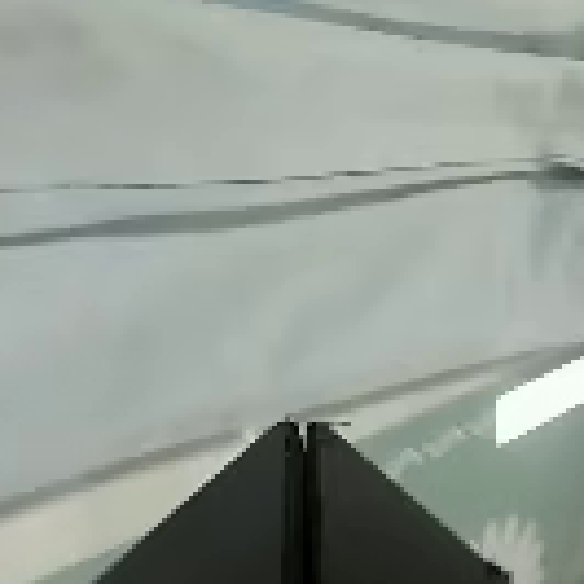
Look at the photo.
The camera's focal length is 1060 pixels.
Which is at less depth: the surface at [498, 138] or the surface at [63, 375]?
the surface at [63, 375]

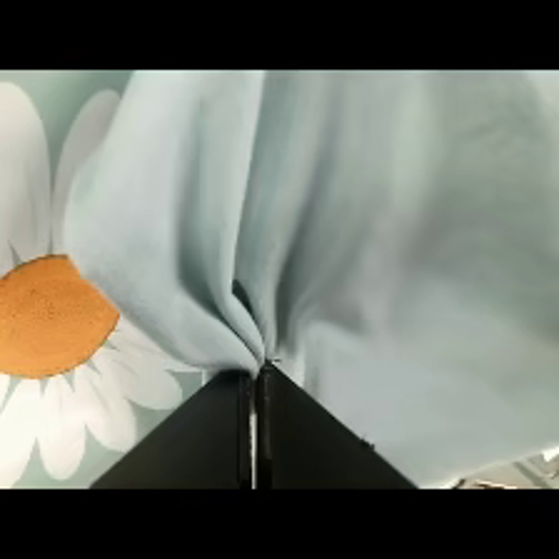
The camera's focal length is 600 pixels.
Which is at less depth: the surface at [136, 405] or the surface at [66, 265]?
the surface at [66, 265]

